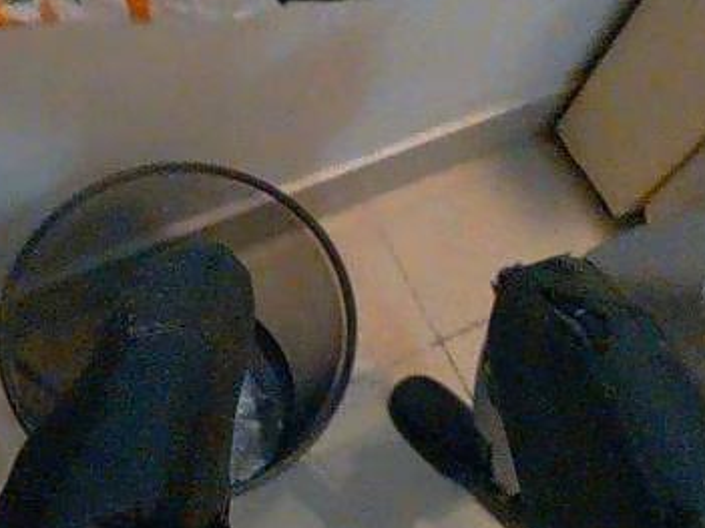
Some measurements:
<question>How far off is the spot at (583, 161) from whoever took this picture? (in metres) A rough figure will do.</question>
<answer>0.97</answer>
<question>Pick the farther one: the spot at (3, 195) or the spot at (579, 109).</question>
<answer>spot at (579, 109)</answer>
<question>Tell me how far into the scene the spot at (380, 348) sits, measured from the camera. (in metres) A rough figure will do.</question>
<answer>0.88</answer>
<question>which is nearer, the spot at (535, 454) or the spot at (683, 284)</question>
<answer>spot at (535, 454)</answer>
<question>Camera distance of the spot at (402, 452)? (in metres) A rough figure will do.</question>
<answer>0.85</answer>
